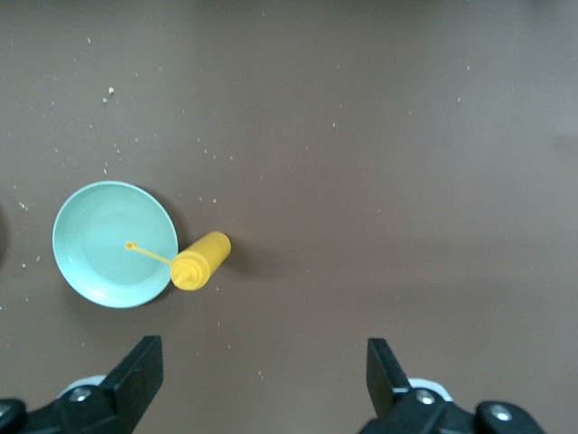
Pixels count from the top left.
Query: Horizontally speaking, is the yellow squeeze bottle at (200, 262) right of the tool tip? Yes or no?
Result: No
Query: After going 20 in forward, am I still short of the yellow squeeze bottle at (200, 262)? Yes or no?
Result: No
